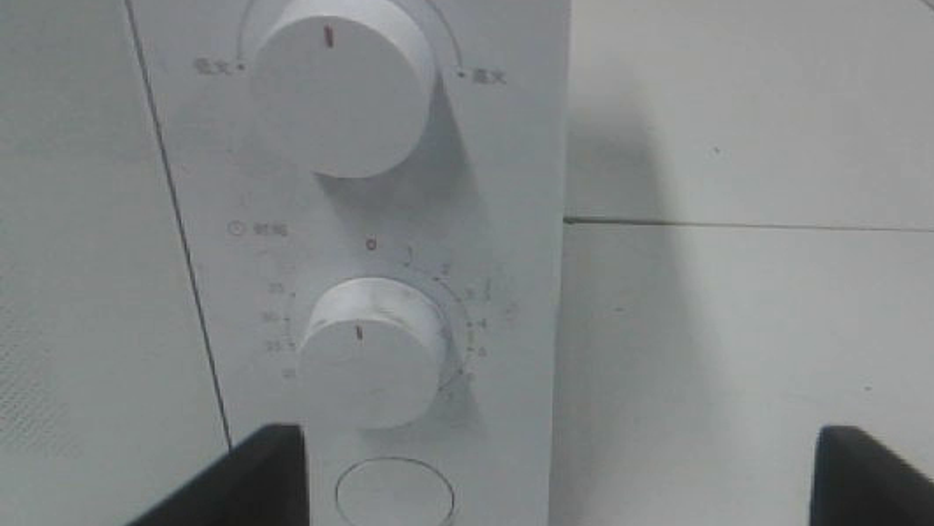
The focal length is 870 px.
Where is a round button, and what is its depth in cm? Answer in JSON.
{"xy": [396, 500], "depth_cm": 27.0}
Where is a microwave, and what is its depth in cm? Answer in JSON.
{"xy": [284, 80], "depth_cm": 18.2}
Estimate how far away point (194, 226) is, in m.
0.219
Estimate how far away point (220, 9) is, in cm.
19.1
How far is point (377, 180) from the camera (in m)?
0.212
